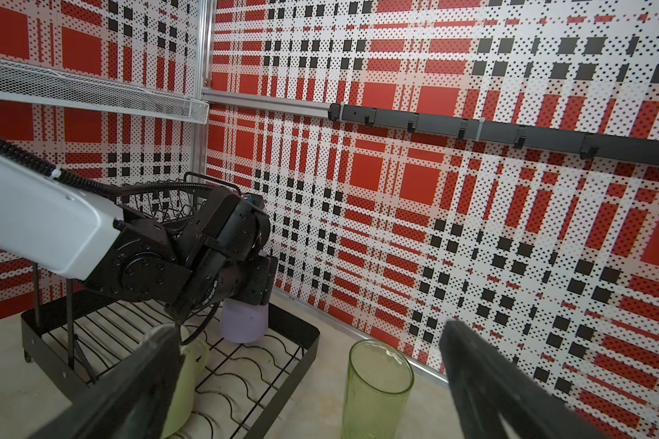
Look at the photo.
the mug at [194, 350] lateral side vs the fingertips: left
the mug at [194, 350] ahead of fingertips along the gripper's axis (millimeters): 177
